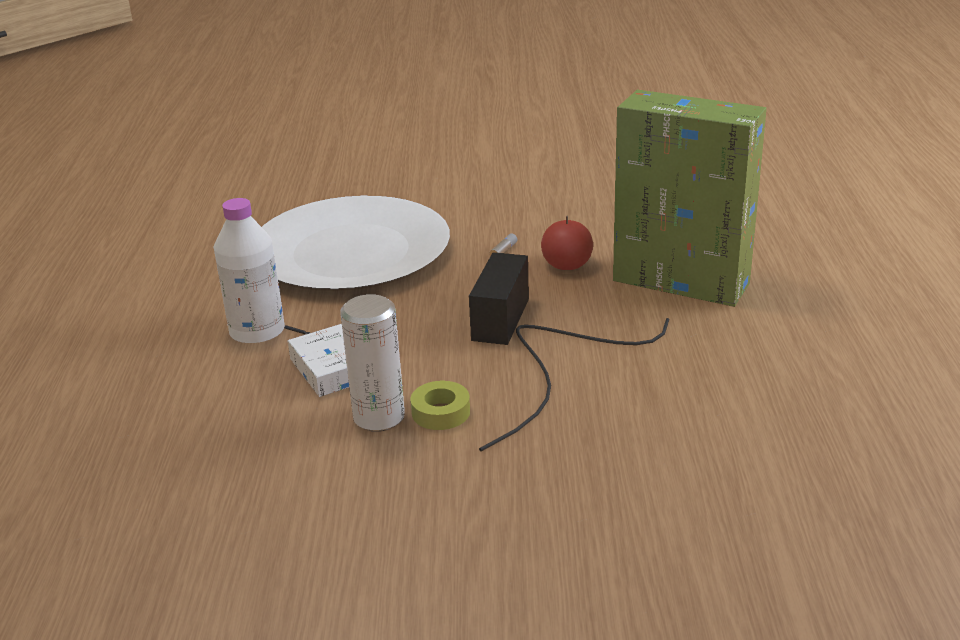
Q: What is the depth value of the box at 321,359? Give it in meters. Round it.
A: The image puts the box at 321,359 at a depth of 1.2 metres.
Q: what's the real distance the plate at 355,241 to the battery at 505,244
Give it in meters. Round it.
A: The Euclidean distance from the plate at 355,241 to the battery at 505,244 measures 0.2 metres.
Q: Based on this photo, what's the distance between point 507,307 and the box at 321,359? Give it in meters. Round it.
A: Measured point to point, point 507,307 and the box at 321,359 are 0.2 metres apart.
Q: Checking: how far is point 410,224 from my camera right now? Give it in meters. Round it.
A: The range from the camera to point 410,224 is 1.5 metres.
